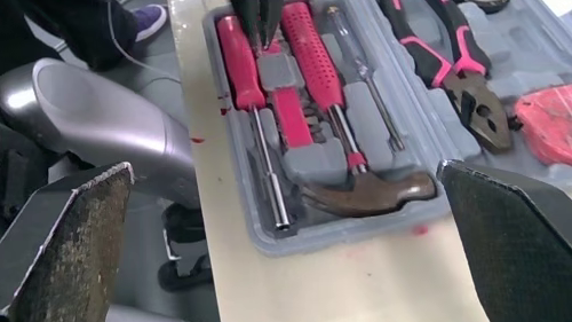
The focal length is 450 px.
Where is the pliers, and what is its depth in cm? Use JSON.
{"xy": [483, 115], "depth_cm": 27.9}
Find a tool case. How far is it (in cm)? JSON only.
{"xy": [538, 50], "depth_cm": 30.9}
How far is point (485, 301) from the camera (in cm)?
8.5
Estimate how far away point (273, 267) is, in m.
0.247
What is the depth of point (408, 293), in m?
0.235
